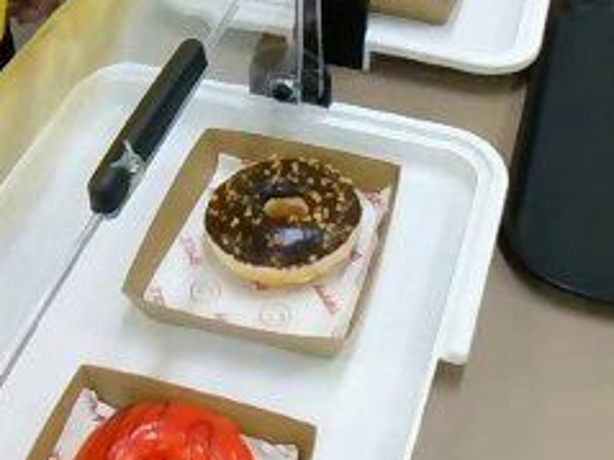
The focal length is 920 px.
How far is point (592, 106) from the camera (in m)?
0.67
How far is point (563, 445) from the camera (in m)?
0.49
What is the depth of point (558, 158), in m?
0.63
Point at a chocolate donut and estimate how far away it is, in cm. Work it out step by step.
Location: (283, 219)
Opposite edges: (204, 221), (360, 221)
Size in the image = 360 - 204 = 156 px
Physical size ≈ 9.3 cm
Distance from the camera = focal length * physical size / size in the image = 920 * 9.3 / 156 = 54.8 cm
